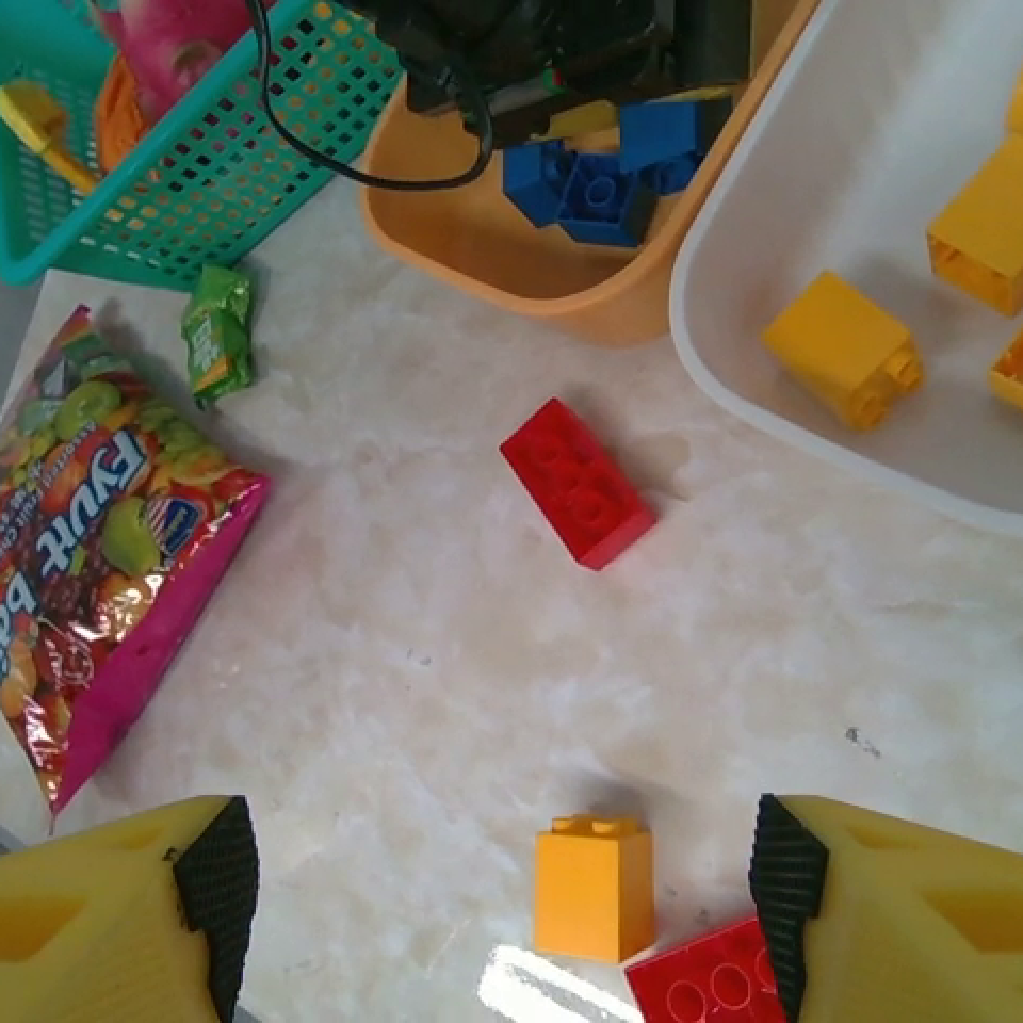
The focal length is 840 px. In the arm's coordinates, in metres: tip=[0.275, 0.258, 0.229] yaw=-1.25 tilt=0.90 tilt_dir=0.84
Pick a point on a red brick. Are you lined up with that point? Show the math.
Red brick: at (576, 482)
Where the gripper would land if lowered straight down: (857, 792)
Error right in the image ≈ -0.087 m
Error up in the image ≈ 0.116 m
Image right, in the arm's axes = (cos(yaw), sin(yaw)) = (cos(-1.25), sin(-1.25)) = (0.315, -0.949)
Image up, in the arm's axes = (-sin(yaw), cos(yaw)) = (0.949, 0.315)
Move = error right * image right + error up * image up = -0.087 * (0.315, -0.949) + 0.116 * (0.949, 0.315) = (0.083, 0.119) m
Goal = tip + move = (0.275, 0.258) + (0.083, 0.119) = (0.358, 0.377) m
Distance to move = sqrt(0.083^2 + 0.119^2) = 0.145 m
Lined up (within 0.02 m)? 0.145 >= 0.02, so no
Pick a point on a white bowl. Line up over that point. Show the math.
White bowl: at (757, 237)
Where the gripper would land if lowered straight down: (857, 792)
Error right in the image ≈ -0.004 m
Error up in the image ≈ 0.186 m
Image right, in the arm's axes = (cos(yaw), sin(yaw)) = (cos(-1.25), sin(-1.25)) = (0.315, -0.949)
Image up, in the arm's axes = (-sin(yaw), cos(yaw)) = (0.949, 0.315)
Move = error right * image right + error up * image up = -0.004 * (0.315, -0.949) + 0.186 * (0.949, 0.315) = (0.175, 0.062) m
Goal = tip + move = (0.275, 0.258) + (0.175, 0.062) = (0.450, 0.320) m
Distance to move = sqrt(0.175^2 + 0.062^2) = 0.186 m
Lined up to begin with (within 0.02 m)? 0.186 >= 0.02, so no
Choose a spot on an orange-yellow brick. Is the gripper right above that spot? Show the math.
Orange-yellow brick: at (591, 887)
Where the gripper would land if lowered straight down: (857, 792)
Error right in the image ≈ -0.082 m
Error up in the image ≈ -0.030 m
Image right, in the arm's axes = (cos(yaw), sin(yaw)) = (cos(-1.25), sin(-1.25)) = (0.315, -0.949)
Image up, in the arm's axes = (-sin(yaw), cos(yaw)) = (0.949, 0.315)
Move = error right * image right + error up * image up = -0.082 * (0.315, -0.949) + (-0.030) * (0.949, 0.315) = (-0.054, 0.068) m
Goal = tip + move = (0.275, 0.258) + (-0.054, 0.068) = (0.221, 0.326) m
Distance to move = sqrt((-0.054)^2 + 0.068^2) = 0.087 m
Lined up (within 0.02 m)? 0.087 >= 0.02, so no
